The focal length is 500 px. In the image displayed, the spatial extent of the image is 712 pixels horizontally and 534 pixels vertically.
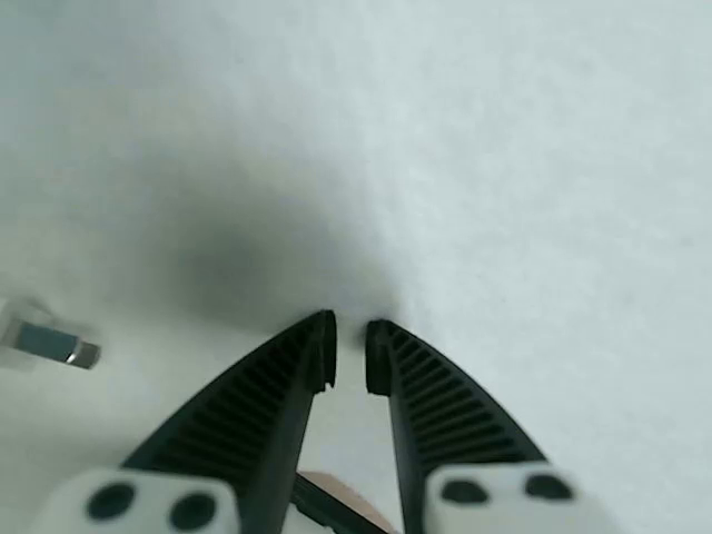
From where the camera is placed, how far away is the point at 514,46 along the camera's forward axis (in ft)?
0.28

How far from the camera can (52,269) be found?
0.381ft

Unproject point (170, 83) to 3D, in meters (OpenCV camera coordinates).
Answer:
(-0.036, -0.034, 0.093)

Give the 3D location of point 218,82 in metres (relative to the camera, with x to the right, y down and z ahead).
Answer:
(-0.027, -0.034, 0.092)

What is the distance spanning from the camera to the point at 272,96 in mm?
93

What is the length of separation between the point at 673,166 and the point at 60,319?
0.14m

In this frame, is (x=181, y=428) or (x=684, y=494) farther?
(x=684, y=494)

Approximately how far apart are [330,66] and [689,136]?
0.07m

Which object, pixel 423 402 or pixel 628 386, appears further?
pixel 628 386

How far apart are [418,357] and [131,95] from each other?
0.08 m

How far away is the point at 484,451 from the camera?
0.271 feet

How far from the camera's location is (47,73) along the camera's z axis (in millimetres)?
94

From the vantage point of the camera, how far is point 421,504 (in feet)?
0.25

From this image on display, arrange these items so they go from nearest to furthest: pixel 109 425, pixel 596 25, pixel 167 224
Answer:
1. pixel 596 25
2. pixel 167 224
3. pixel 109 425

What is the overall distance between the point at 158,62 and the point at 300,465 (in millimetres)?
113

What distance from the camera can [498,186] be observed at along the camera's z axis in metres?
0.10

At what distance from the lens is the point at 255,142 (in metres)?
0.10

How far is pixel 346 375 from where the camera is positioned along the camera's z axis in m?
0.13

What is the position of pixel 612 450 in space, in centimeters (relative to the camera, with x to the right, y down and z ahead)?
(6.6, 5.0, 13.7)

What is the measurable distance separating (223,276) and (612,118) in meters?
0.09

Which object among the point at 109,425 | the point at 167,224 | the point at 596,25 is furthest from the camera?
the point at 109,425
